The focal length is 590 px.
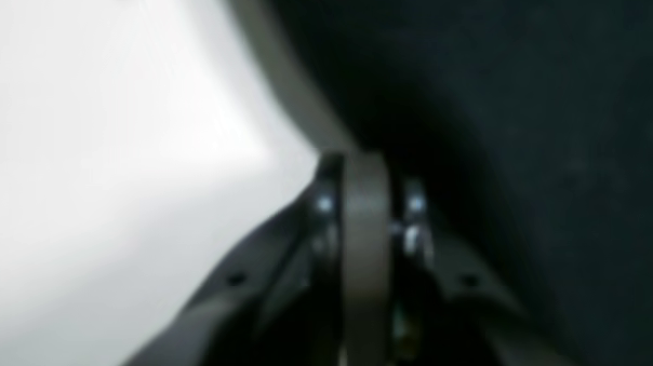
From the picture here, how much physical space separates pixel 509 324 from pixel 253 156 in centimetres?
7.0

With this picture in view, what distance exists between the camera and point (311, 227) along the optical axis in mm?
98

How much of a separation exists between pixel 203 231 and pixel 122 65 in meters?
0.04

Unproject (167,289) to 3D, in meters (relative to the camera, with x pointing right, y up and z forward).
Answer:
(-0.033, -0.022, 0.124)

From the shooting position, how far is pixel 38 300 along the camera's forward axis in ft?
0.40

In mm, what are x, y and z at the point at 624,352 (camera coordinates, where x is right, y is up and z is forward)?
(65, -37, 123)

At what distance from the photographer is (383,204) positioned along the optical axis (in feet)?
0.33

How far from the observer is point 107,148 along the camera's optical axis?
12.5 cm

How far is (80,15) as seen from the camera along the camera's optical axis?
0.13 m

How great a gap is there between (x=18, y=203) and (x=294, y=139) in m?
0.06

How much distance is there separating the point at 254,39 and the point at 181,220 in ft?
0.14

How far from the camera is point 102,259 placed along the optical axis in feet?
0.40

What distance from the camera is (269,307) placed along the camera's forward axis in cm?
8.3

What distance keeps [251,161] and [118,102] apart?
0.03m

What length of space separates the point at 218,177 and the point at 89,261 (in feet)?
0.10

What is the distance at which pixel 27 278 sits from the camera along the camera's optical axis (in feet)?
0.40

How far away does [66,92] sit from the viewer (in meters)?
0.12

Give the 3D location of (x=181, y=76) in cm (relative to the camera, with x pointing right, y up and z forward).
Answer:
(-3.1, 2.3, 12.8)
